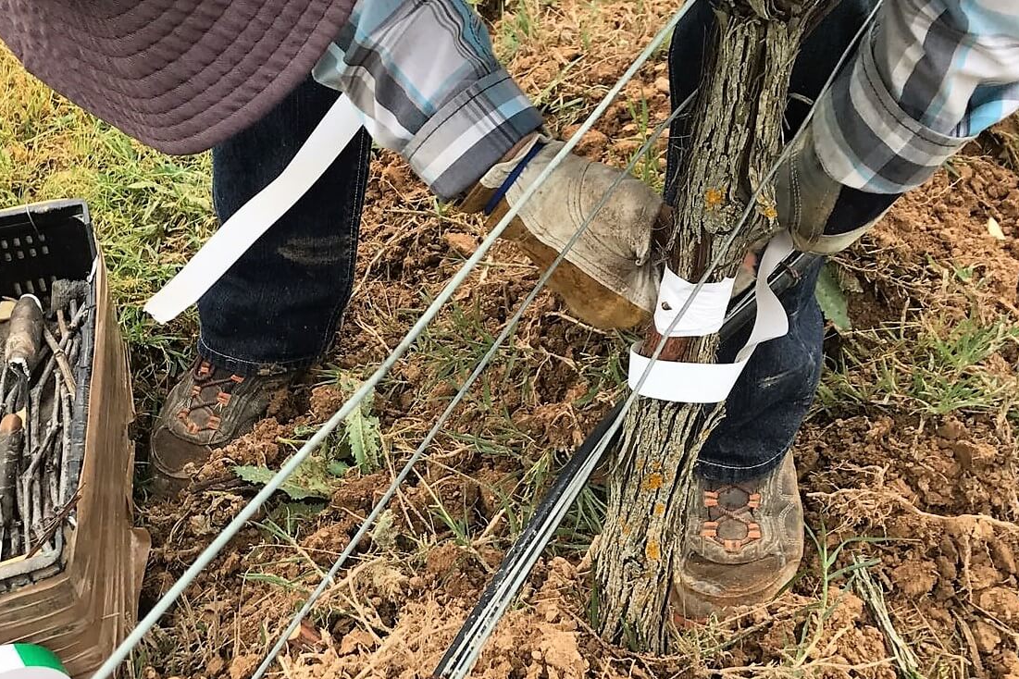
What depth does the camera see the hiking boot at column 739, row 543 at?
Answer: 117.7 cm.
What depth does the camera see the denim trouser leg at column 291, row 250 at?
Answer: 122.0 cm.
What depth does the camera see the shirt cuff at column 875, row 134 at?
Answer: 81.7 cm.
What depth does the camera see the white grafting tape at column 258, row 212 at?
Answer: 82.5 cm.
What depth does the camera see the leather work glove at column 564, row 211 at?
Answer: 88.5 cm.
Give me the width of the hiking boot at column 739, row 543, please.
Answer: 11.0 cm.
